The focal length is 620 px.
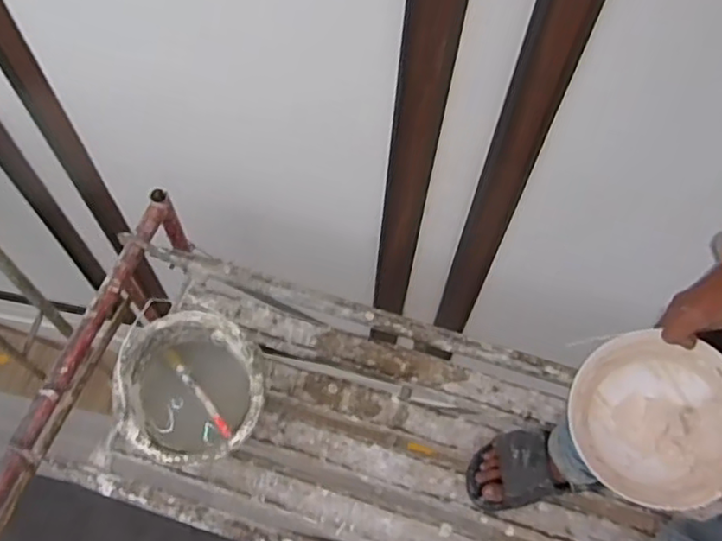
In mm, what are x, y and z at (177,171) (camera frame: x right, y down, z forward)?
(-413, -223, 1403)

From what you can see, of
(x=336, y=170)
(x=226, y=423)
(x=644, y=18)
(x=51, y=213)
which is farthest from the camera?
(x=51, y=213)

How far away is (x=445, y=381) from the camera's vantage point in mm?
1248

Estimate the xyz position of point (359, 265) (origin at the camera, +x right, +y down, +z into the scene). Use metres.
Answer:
(-0.004, -0.012, 1.567)

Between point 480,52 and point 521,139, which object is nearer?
point 480,52

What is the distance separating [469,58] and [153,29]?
55.7 cm

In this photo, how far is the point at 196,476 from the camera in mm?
1137

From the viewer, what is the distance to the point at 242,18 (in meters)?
1.061

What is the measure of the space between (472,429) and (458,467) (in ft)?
0.250

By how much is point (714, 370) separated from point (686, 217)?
512 mm

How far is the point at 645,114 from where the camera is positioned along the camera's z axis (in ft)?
3.465

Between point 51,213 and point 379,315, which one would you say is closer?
point 379,315

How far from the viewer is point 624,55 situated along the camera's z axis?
1006 mm

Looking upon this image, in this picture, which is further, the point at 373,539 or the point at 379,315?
the point at 379,315

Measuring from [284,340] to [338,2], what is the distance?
65.9cm

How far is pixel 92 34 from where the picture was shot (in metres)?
1.126

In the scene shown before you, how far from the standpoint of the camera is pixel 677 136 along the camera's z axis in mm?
1058

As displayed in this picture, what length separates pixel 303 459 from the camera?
1.182 m

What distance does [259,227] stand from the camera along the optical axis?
5.015 ft

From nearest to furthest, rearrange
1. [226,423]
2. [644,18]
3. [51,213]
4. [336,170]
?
[644,18]
[226,423]
[336,170]
[51,213]

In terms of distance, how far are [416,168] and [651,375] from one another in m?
0.625

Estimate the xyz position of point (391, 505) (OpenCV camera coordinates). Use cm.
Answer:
(5.5, 43.0, 114.3)

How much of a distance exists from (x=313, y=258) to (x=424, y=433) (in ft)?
1.870
